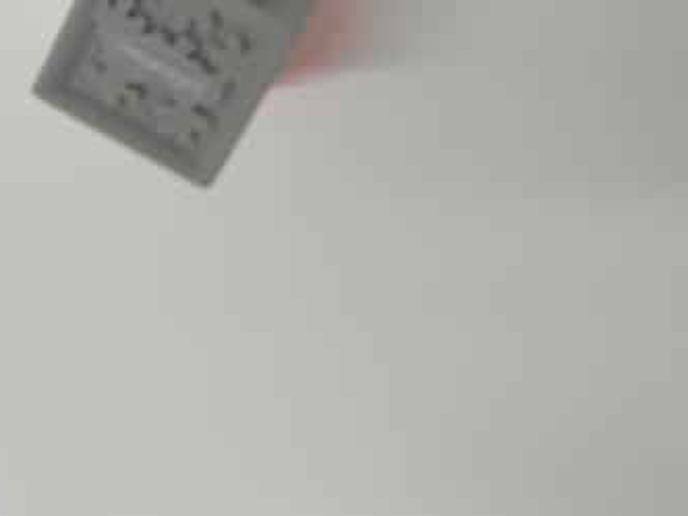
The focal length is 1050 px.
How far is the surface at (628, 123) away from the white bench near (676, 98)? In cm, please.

2 cm

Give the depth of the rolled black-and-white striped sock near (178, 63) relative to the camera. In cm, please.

no rolled black-and-white striped sock visible

